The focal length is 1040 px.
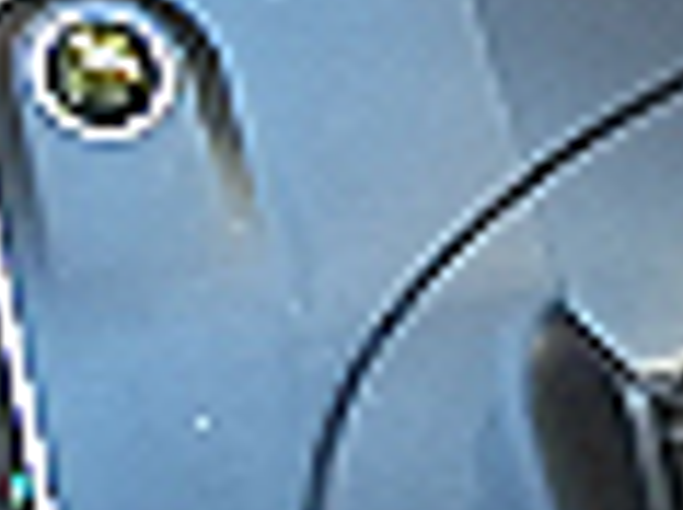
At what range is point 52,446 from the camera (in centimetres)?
40.3

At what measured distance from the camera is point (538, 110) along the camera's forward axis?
19.65 inches

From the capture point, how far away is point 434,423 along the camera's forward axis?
1.399 ft

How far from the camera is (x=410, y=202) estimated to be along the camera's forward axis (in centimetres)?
45.3

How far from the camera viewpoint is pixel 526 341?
0.44 m

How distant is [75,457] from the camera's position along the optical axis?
40.3 cm

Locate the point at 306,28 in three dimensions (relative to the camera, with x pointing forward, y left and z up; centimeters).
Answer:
(46.4, 1.2, 9.6)

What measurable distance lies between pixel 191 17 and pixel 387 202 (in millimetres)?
109

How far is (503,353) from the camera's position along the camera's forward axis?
0.44 meters

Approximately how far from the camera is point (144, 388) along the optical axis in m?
0.41

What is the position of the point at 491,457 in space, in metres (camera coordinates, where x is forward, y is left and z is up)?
(0.425, -0.063, -0.084)

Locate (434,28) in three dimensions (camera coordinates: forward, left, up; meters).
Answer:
(0.478, -0.043, 0.101)

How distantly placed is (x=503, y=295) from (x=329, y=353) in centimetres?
8.0

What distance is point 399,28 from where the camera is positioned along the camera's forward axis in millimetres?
473
